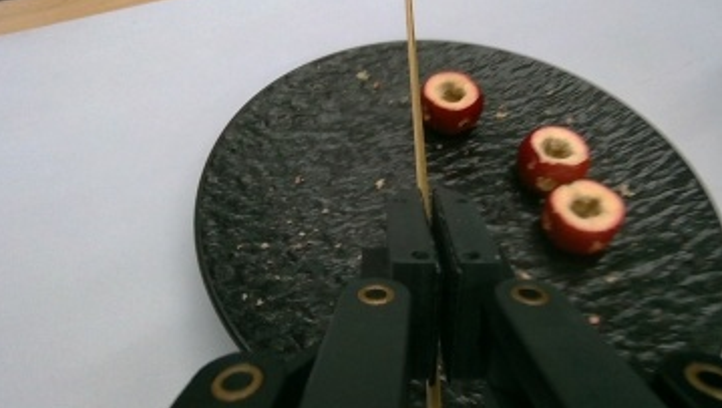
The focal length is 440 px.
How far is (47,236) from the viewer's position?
7.20 inches

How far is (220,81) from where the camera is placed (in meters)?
0.251

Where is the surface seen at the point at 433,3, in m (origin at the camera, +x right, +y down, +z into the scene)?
(0.054, -0.150, 0.320)

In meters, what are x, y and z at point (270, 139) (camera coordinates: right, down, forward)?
(-0.040, -0.028, 0.194)

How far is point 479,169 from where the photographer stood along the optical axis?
0.199 meters

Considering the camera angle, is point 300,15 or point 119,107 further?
point 300,15

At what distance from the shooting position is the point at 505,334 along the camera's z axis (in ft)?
0.216

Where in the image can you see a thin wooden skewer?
(413,91)

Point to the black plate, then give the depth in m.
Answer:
(288, 210), 0.175 m

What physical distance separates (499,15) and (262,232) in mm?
253

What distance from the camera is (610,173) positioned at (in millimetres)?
195

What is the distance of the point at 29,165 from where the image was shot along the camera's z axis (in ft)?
0.678

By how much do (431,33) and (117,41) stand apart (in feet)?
0.658

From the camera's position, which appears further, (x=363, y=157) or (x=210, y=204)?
(x=363, y=157)

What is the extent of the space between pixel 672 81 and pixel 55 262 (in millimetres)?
348

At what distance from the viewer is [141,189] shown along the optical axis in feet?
0.655

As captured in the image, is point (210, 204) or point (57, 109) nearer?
point (210, 204)

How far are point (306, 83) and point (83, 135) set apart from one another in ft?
0.373

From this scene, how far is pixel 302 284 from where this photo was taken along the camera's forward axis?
154 mm
